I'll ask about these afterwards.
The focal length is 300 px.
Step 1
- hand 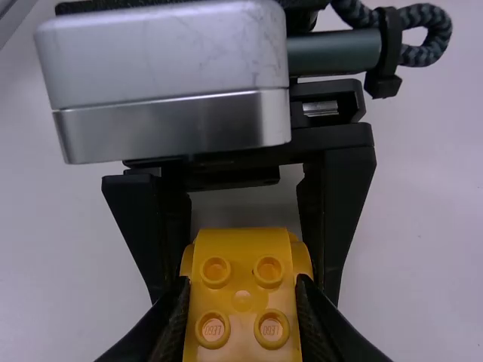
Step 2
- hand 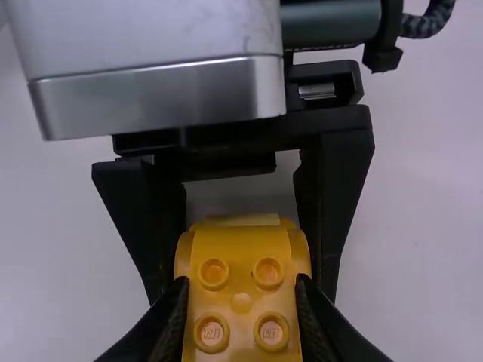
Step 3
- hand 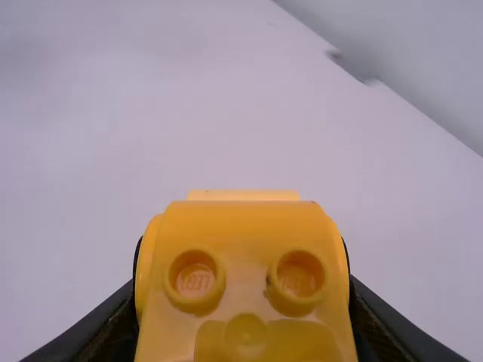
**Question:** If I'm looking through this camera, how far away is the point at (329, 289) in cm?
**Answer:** 6.8 cm.

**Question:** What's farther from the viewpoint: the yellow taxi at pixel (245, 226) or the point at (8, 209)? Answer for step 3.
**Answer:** The point at (8, 209).

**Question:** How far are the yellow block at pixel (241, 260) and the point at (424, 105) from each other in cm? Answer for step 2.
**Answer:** 18.6 cm.

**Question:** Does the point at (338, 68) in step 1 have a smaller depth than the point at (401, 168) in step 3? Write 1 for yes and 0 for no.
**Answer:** 1

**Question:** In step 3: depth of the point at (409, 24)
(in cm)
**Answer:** 34.1 cm.

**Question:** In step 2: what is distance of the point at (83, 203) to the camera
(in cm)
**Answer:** 17.1 cm.

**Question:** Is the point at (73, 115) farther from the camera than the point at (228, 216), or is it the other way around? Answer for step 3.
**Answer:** The point at (73, 115).

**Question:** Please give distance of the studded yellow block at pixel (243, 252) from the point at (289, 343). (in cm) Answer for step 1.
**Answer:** 3.0 cm.

